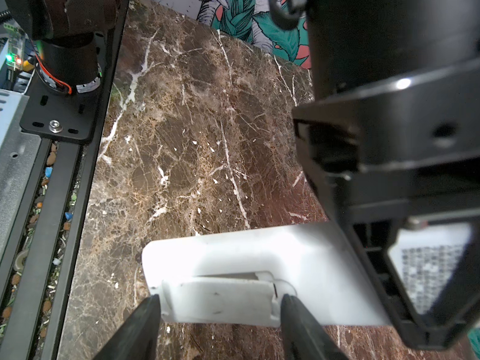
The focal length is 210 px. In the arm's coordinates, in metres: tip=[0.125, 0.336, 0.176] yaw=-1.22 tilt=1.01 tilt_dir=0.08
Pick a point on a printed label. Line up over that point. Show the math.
Printed label: pixel (429, 267)
Spot straight below the gripper: (205, 308)
Error right in the picture ≈ 0.066 m
Error up in the picture ≈ 0.013 m
Picture right, in the arm's axes = (cos(yaw), sin(yaw)) = (cos(-1.22), sin(-1.22)) = (0.344, -0.939)
Picture up, in the arm's axes = (-sin(yaw), cos(yaw)) = (0.939, 0.344)
Move = error right × picture right + error up × picture up = 0.066 × (0.344, -0.939) + 0.013 × (0.939, 0.344) = (0.035, -0.058) m
Goal = tip + move = (0.125, 0.336) + (0.035, -0.058) = (0.160, 0.278) m
Distance to move = √(0.035² + (-0.058)²) = 0.068 m
Lined up before moving (within 0.02 m)? 0.068 ≥ 0.02, so no
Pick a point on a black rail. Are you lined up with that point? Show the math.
Black rail: pixel (57, 221)
Spot straight below the gripper: (205, 308)
Error right in the picture ≈ -0.117 m
Error up in the picture ≈ 0.078 m
Picture right, in the arm's axes = (cos(yaw), sin(yaw)) = (cos(-1.22), sin(-1.22)) = (0.344, -0.939)
Picture up, in the arm's axes = (-sin(yaw), cos(yaw)) = (0.939, 0.344)
Move = error right × picture right + error up × picture up = -0.117 × (0.344, -0.939) + 0.078 × (0.939, 0.344) = (0.033, 0.137) m
Goal = tip + move = (0.125, 0.336) + (0.033, 0.137) = (0.158, 0.473) m
Distance to move = √(0.033² + 0.137²) = 0.141 m
Lined up (within 0.02 m)? 0.141 ≥ 0.02, so no
